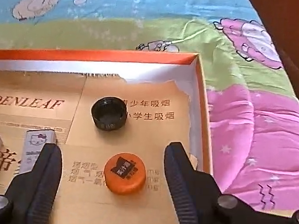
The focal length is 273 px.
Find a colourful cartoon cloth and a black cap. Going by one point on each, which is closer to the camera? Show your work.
Colourful cartoon cloth: at (118, 0), depth ≈ 41.3 cm
Black cap: at (110, 113), depth ≈ 23.0 cm
Comparison: 23.0 < 41.3
Answer: black cap
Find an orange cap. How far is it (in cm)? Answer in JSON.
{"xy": [125, 173], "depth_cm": 18.3}
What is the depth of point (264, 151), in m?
0.197
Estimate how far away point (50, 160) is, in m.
0.103
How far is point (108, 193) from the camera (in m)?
0.185
